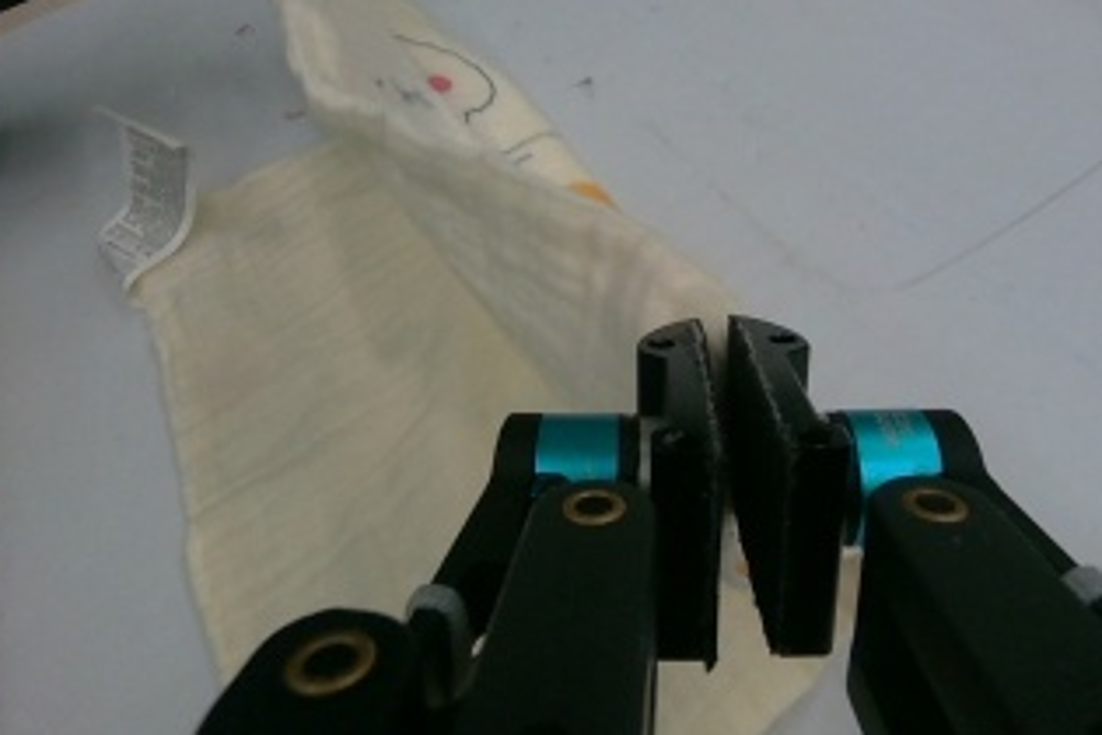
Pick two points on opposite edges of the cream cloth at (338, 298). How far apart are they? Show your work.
Real size ≈ 18.6 cm
Edges: (182, 463), (524, 103)
Apparent size = sqrt((524 - 182)^2 + (463 - 103)^2) = 497 px
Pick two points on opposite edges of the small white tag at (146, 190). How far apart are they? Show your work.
Real size ≈ 5.6 cm
Edges: (146, 127), (146, 267)
Apparent size = 267 - 127 = 140 px
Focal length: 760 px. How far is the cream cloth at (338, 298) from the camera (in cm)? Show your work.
Depth = focal length * real size / apparent size = 760 * 18.6 / 497 = 28.4 cm
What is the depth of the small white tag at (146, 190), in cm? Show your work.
Depth = focal length * real size / apparent size = 760 * 5.6 / 140 = 30.4 cm
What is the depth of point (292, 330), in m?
0.267
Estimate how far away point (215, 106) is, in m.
0.362
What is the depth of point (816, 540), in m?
0.078
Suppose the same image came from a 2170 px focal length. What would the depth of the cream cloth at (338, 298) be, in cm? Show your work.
Depth = focal length * real size / apparent size = 2170 * 18.6 / 497 = 81.2 cm
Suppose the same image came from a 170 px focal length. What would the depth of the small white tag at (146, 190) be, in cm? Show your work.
Depth = focal length * real size / apparent size = 170 * 5.6 / 140 = 6.8 cm
